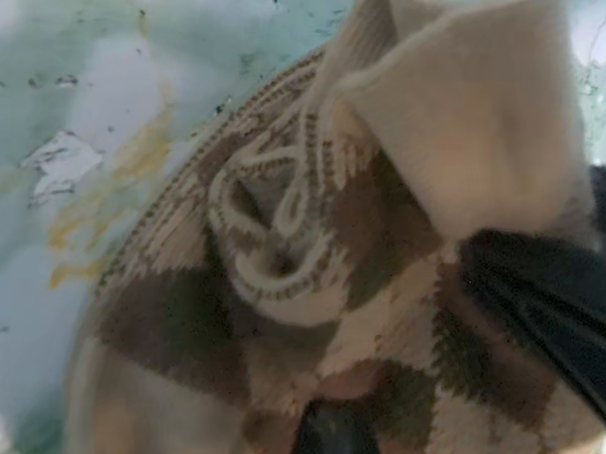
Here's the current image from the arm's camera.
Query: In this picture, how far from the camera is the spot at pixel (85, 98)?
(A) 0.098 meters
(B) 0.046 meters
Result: A
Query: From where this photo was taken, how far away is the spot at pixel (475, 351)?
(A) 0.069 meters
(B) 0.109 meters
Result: B
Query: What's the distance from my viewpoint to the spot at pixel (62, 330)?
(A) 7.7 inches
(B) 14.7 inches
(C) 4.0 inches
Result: C
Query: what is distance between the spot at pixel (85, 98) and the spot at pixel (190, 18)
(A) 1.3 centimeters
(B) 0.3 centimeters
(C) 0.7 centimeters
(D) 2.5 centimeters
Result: D
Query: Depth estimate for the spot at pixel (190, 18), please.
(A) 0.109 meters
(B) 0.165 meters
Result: A
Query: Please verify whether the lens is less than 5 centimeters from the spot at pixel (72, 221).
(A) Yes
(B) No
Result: B
